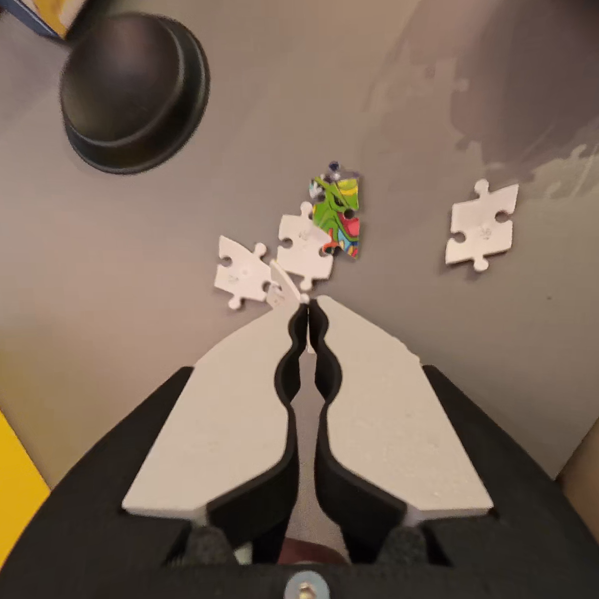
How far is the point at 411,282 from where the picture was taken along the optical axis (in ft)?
0.564

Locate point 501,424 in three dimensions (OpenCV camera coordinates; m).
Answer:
(0.085, 0.054, 0.151)

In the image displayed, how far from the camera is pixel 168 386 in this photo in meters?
0.087

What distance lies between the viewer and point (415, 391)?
0.274ft

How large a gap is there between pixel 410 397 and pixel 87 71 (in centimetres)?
24.3

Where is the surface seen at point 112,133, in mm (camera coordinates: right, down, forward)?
(-97, -84, 210)

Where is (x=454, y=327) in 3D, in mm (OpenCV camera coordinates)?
(69, 14, 164)

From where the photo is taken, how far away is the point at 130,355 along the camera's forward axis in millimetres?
199

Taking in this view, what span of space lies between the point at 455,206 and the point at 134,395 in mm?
182

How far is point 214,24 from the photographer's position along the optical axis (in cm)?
22.2

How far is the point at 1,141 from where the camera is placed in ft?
0.806

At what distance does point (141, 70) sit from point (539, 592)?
255 mm

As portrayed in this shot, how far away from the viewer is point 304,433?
17.0cm

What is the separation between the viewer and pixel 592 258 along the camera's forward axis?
15.6cm

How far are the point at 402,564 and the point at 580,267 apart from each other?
155 millimetres

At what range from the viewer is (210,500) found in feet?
0.201

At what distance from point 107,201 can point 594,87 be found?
0.241 meters
